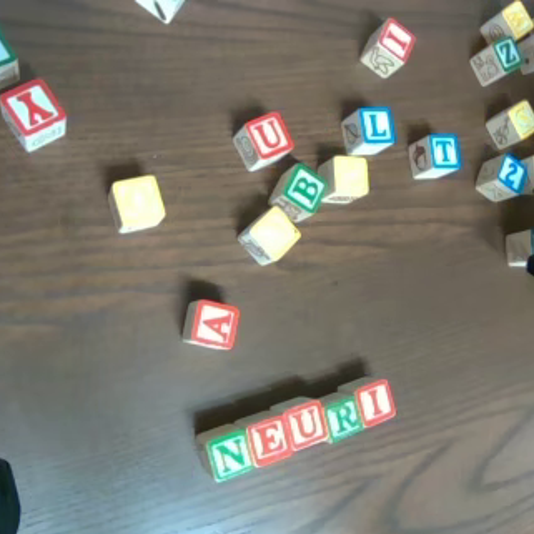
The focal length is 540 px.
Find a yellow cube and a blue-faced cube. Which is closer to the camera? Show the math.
Yellow cube: pixel (135, 202), depth: about 36.4 cm
Blue-faced cube: pixel (368, 130), depth: about 43.6 cm
Comparison: 36.4 < 43.6
Closer to the camera: yellow cube
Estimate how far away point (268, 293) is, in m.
0.427
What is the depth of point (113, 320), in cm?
38.2
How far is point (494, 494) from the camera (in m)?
0.495
